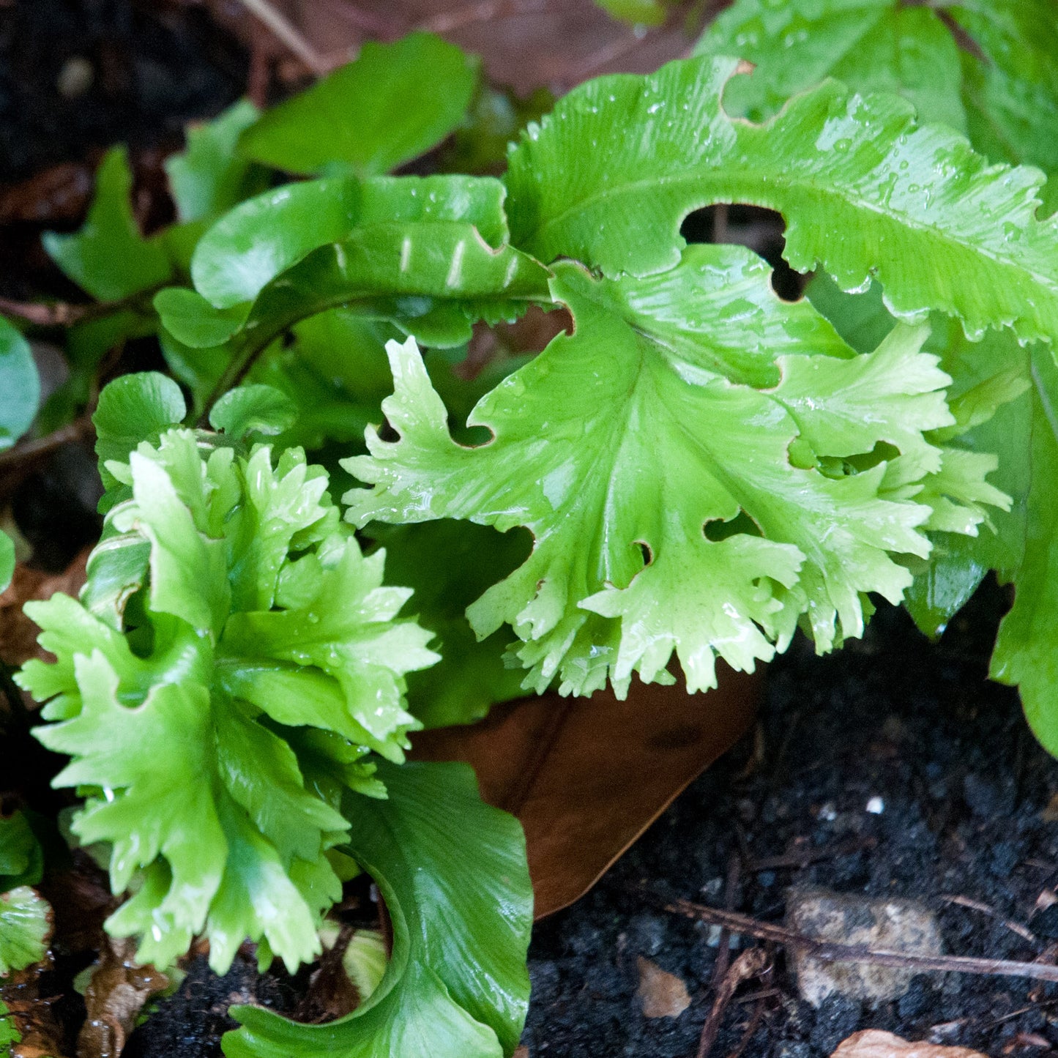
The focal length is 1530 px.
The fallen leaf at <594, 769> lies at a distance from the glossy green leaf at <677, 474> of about 6 centimetres.
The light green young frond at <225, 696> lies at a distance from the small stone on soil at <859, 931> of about 11 centimetres.
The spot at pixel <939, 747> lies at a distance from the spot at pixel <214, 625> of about 13 centimetres.
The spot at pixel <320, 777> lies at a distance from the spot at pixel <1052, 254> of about 14 centimetres.
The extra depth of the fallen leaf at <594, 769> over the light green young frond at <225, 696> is 5 centimetres.
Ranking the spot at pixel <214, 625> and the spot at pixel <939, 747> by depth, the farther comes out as the spot at pixel <939, 747>.
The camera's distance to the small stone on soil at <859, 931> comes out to 26 centimetres.
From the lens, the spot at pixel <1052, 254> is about 23 centimetres away.
